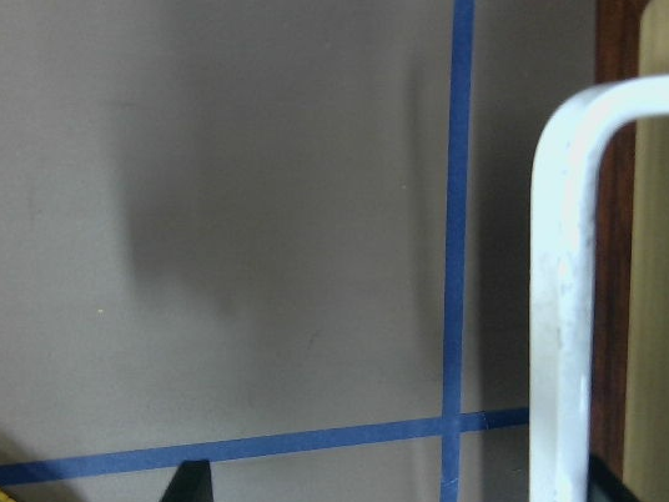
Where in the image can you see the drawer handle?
[557, 335]

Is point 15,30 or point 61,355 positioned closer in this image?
point 15,30

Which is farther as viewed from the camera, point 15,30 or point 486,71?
point 486,71

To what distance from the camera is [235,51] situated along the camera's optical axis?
240 millimetres

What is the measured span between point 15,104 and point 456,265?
0.200 metres

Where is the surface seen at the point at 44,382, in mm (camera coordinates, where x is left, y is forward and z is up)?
(123, 246, -56)

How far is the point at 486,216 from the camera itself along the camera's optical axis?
0.911 ft

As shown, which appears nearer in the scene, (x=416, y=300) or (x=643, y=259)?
(x=643, y=259)

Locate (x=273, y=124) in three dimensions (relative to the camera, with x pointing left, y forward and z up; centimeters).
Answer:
(2.6, 24.8, 5.4)

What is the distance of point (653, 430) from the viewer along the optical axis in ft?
0.515

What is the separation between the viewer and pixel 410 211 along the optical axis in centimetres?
26.9

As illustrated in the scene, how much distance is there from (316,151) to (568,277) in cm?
14.4

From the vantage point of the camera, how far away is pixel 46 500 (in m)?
0.254

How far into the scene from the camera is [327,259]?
264mm

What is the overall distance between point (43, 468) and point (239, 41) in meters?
0.202

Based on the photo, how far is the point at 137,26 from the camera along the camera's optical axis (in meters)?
0.231

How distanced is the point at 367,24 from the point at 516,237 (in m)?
0.122

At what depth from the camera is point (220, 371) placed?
261 millimetres
